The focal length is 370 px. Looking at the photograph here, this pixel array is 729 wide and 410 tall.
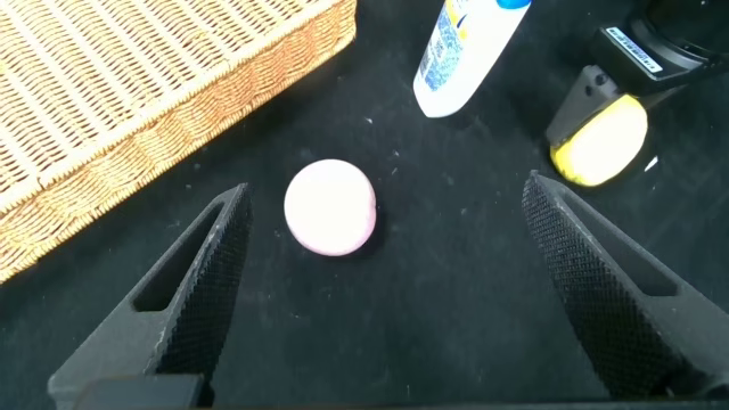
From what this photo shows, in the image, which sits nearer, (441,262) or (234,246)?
(234,246)

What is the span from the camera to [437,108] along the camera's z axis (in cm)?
31.3

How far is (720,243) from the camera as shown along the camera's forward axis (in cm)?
31.9

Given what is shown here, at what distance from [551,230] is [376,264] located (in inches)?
7.30

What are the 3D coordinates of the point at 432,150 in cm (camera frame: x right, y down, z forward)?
(6.4, -4.5, 31.5)

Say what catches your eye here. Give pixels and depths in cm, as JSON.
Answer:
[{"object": "ball", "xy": [330, 205], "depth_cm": 25.4}]

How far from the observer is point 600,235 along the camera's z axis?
0.301 ft

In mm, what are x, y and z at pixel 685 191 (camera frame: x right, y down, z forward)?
(297, -10, 330)

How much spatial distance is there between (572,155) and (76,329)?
390mm

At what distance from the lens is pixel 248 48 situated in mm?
250

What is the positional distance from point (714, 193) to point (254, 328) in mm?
418

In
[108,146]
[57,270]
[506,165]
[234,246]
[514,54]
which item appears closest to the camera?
[234,246]

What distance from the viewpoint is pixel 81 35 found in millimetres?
244

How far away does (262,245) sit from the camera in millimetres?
278

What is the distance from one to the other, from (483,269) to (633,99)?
0.571 feet

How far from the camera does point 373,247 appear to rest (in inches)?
11.19

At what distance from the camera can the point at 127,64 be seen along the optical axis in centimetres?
24.1

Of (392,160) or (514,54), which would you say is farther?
(514,54)
